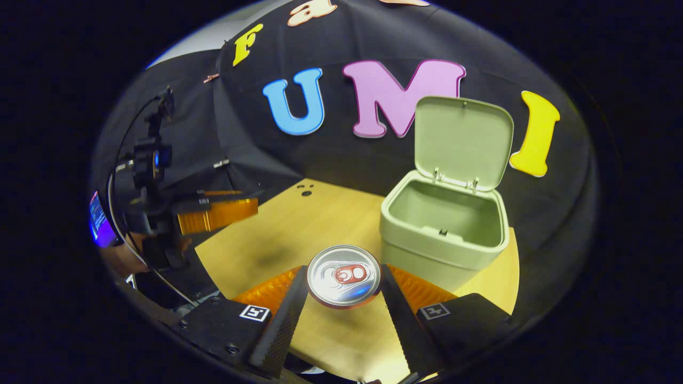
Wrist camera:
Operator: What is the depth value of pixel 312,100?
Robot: I'd estimate 0.512 metres.
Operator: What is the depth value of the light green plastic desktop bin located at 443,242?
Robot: I'd estimate 0.185 metres.
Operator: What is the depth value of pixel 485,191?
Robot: I'd estimate 0.266 metres.
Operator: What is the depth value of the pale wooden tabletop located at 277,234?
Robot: I'd estimate 0.576 metres.
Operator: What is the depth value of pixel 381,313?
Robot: I'd estimate 0.300 metres.
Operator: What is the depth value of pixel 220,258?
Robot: I'd estimate 0.461 metres.
